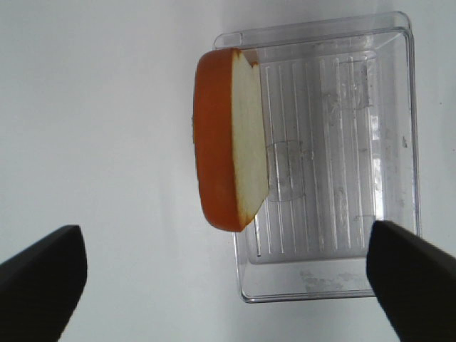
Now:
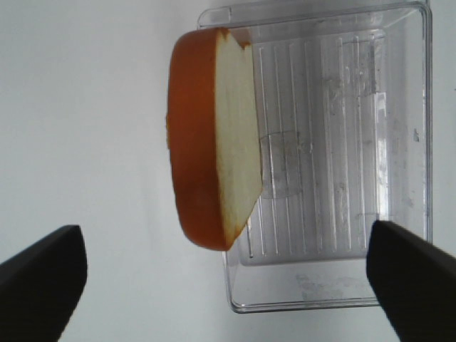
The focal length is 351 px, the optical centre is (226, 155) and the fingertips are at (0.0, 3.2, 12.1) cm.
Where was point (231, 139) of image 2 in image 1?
[243, 140]
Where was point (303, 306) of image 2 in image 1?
[307, 296]
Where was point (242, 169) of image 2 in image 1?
[252, 168]
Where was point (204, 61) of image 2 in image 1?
[223, 75]
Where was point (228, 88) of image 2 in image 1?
[241, 99]
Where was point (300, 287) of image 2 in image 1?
[304, 281]
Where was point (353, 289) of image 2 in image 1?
[352, 283]
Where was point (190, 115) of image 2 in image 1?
[212, 117]
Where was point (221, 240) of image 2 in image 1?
[236, 220]
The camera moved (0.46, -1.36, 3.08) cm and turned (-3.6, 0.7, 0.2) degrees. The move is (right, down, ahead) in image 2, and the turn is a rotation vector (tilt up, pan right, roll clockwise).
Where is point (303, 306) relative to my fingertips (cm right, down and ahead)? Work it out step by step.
Same point in image 1: (307, 296)
Lens distortion: small
Corrected for the turn = (307, 296) rotated by (3.6, -0.7, -0.2) degrees = (301, 270)
Shift in y = 270 - 306 = -36 px
Pixels from centre = 270 - 155 = 115 px
Depth = (focal length * move down - pixels from centre * move ahead) / shift = (351 * (-1.36) - 115 * 3.08) / (-36) = (-477.36 - 354.2) / (-36) = -831.56 / (-36) = 23.1 cm
Right of the camera ~ 5.0 cm
Down from the camera ~ 9.8 cm
From the fingertips = (right, down, depth) - fingertips = (5.0, 9.8, 23.1) - (0.0, 3.2, 12.1) = (5.0, 6.6, 11.0) cm
If I closed now, would that point be between the fingertips? no
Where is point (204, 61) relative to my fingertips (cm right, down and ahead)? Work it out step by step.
Same point in image 1: (223, 75)
Lens distortion: small
Corrected for the turn = (223, 75) rotated by (3.6, -0.7, -0.2) degrees = (218, 51)
Shift in x = 218 - 204 = 14 px
Pixels from centre = 218 - 226 = -8 px
Depth = (focal length * move right - pixels from centre * move ahead) / shift = (351 * 0.46 - (-8) * 3.08) / 14 = (161.46 - (-24.64)) / 14 = 186.1 / 14 = 13.3 cm
Right of the camera = (x - centre x) * depth / focal length = (204 - 226) * 13.3 / 351 = -0.8 cm
Down from the camera = (y - centre y) * depth / focal length = (61 - 155) * 13.3 / 351 = -3.6 cm
From the fingertips = (right, down, depth) - fingertips = (-0.8, -3.6, 13.3) - (0.0, 3.2, 12.1) = (-0.8, -6.8, 1.2) cm
If I closed now, would that point be between the fingertips? no
